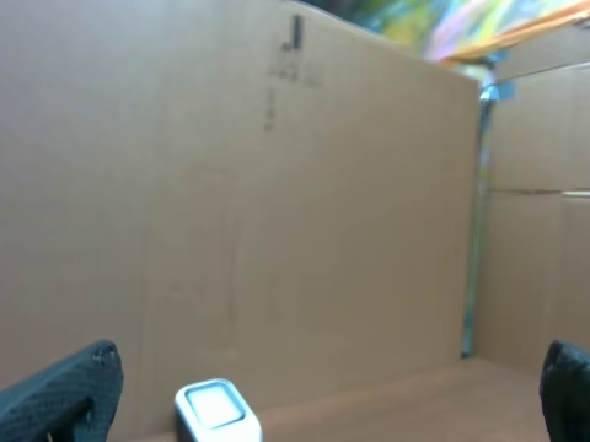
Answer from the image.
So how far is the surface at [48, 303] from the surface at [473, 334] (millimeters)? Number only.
967

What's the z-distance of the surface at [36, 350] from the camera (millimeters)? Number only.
569

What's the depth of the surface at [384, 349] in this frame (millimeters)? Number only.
890

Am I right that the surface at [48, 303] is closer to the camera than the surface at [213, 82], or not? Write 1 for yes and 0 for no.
1

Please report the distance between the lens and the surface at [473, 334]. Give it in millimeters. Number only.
1042

